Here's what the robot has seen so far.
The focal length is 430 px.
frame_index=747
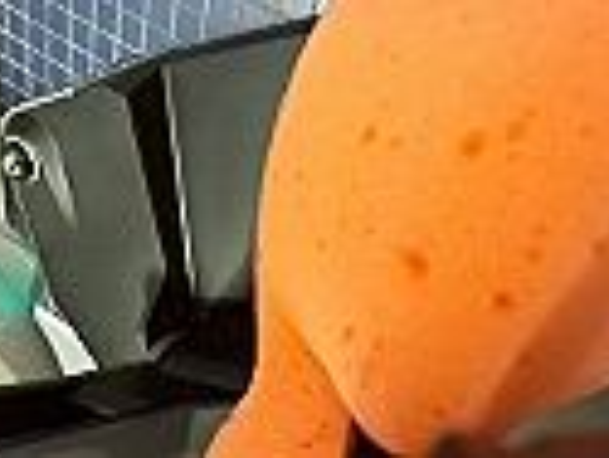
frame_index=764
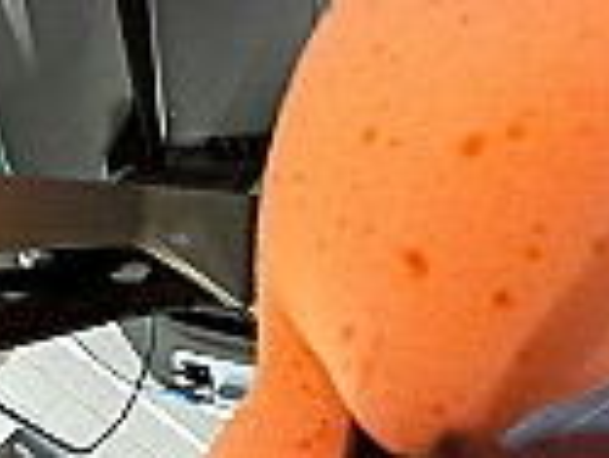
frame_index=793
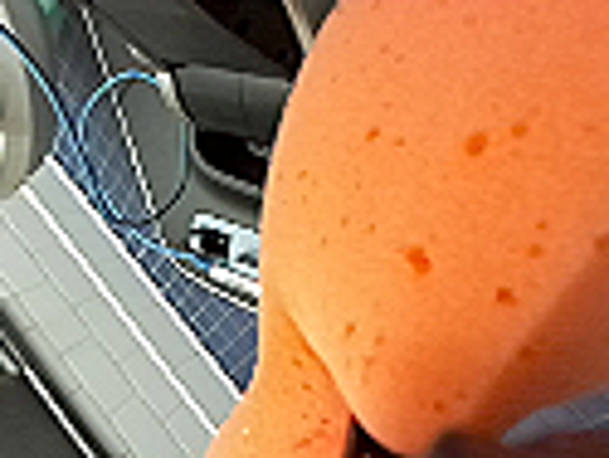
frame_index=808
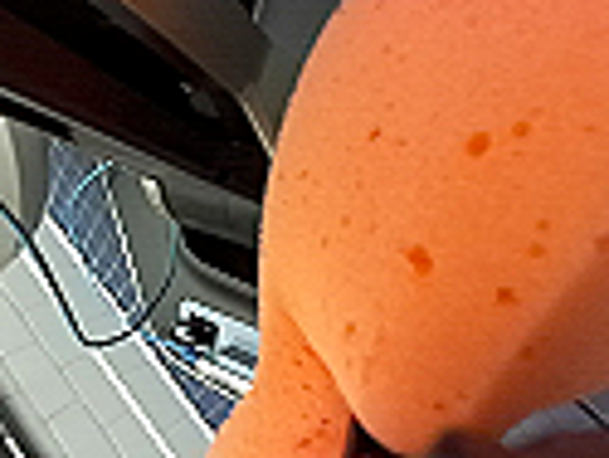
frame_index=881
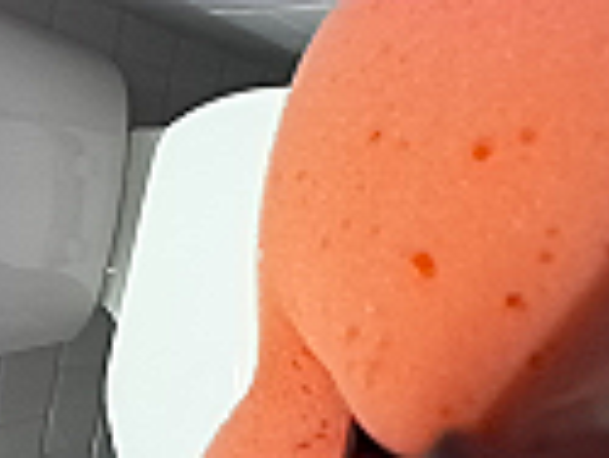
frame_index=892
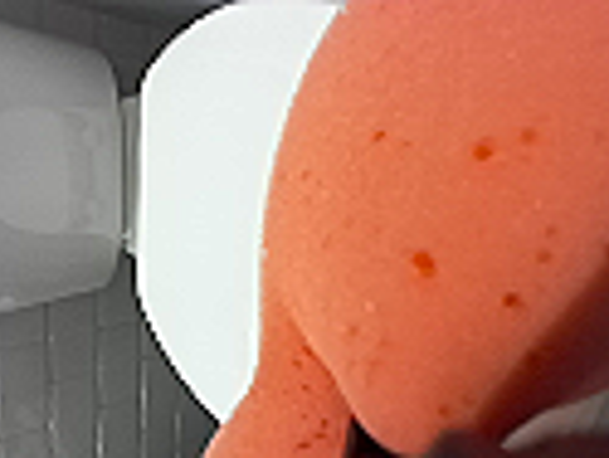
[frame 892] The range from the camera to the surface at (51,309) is 72 cm.
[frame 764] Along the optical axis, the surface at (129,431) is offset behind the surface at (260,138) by 65 cm.
